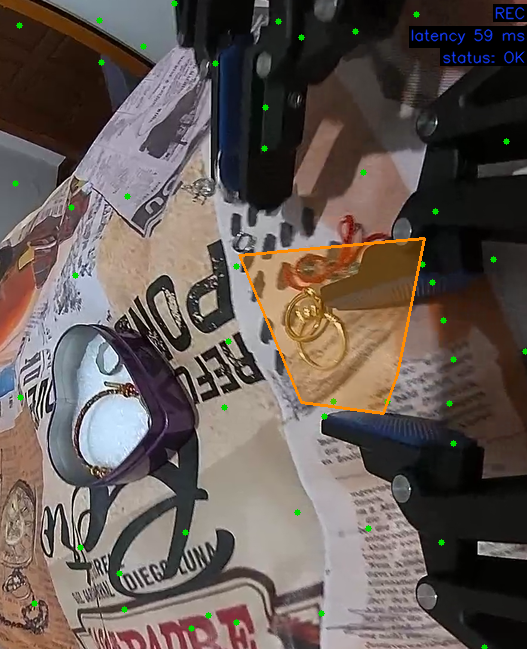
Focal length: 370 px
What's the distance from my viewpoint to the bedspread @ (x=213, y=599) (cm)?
15.5 centimeters
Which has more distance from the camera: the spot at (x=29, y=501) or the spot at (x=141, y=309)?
The spot at (x=29, y=501)
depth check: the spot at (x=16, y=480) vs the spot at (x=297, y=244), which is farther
The spot at (x=16, y=480)
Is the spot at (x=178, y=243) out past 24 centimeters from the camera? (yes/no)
No
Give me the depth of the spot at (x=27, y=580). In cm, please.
31.0 centimeters
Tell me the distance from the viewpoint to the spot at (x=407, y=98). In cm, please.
10.8 centimeters
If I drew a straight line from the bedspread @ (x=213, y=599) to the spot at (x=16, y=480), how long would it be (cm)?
42.6 centimeters
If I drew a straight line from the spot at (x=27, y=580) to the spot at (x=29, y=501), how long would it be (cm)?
11.2 centimeters
